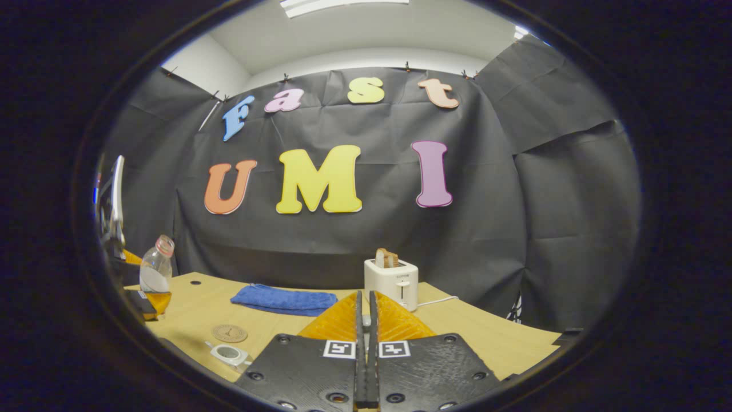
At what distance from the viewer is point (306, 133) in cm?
74.6

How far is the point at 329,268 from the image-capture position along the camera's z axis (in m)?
0.641

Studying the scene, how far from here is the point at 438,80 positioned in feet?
2.432

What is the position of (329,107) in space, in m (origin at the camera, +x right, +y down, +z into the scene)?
(-0.194, -0.593, 0.789)

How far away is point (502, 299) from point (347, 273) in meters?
0.648

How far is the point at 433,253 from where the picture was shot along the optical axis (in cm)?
65.1

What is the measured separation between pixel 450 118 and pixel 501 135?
252 millimetres

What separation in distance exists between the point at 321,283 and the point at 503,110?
115.6 cm

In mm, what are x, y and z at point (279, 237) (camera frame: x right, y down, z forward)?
(-337, 117, 640)

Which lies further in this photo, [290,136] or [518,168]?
[290,136]

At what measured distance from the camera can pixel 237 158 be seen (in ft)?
2.348

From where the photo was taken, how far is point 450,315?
15.31 inches

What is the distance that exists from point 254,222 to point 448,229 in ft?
2.476

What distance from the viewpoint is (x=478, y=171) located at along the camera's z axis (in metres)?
0.610

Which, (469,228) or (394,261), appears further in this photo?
(469,228)

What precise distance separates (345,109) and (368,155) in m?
0.348

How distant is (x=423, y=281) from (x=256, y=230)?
0.707 metres

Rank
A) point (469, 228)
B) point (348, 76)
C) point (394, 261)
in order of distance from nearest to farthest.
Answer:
point (394, 261)
point (469, 228)
point (348, 76)

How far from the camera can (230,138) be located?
0.746m

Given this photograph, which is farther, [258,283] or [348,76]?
[348,76]

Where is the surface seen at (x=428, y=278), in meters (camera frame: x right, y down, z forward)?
(0.243, 0.312, 0.664)

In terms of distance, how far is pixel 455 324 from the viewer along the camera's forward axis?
333mm

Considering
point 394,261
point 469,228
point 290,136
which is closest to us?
point 394,261
